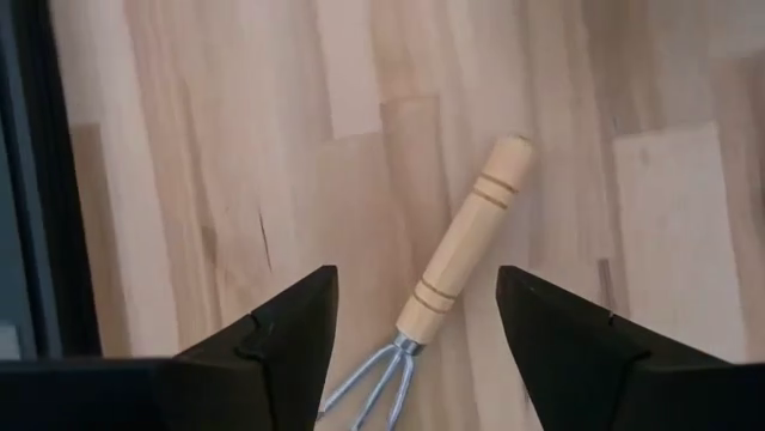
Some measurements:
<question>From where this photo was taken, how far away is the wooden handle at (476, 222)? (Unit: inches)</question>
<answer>Around 6.1 in.</answer>
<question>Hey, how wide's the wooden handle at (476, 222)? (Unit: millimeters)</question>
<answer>Around 16 mm.</answer>
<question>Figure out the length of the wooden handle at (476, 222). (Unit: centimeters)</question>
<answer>Around 9.2 cm.</answer>
